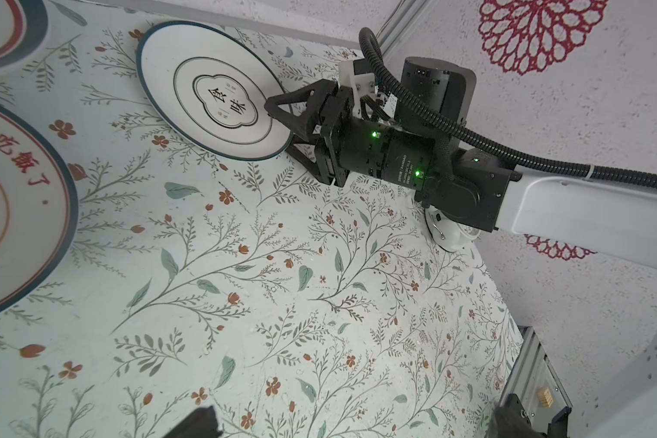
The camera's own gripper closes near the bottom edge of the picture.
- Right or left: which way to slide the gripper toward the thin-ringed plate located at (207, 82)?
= left
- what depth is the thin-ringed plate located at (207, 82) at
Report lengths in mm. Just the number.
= 360
